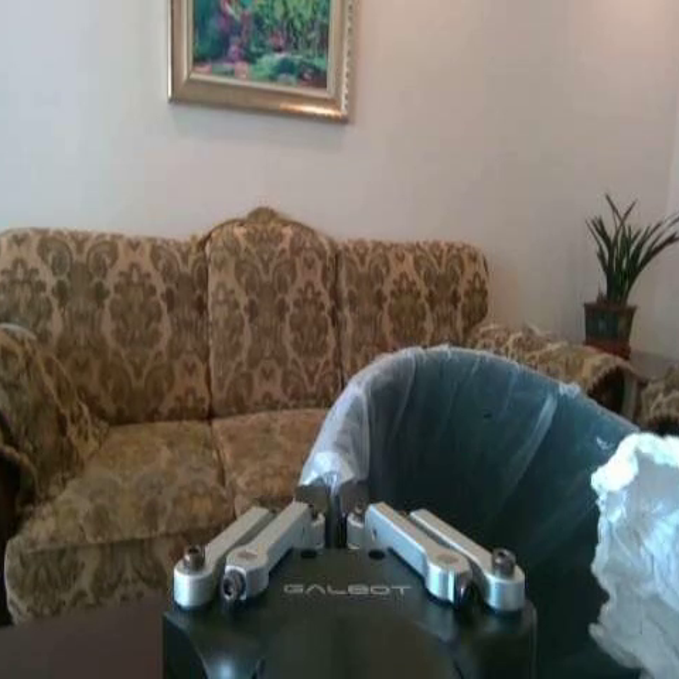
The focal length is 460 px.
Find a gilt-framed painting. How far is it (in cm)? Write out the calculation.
Location: (262, 54)
Edges: (171, 60), (351, 60)
Span in pixels = 351 − 171 = 180 px
Actual span ≈ 79.4 cm
Depth = focal length × actual span / span in pixels = 460 × 79.4 / 180 = 202.9 cm
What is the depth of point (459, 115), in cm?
235.3
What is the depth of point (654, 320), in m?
3.026
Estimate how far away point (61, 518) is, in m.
1.078
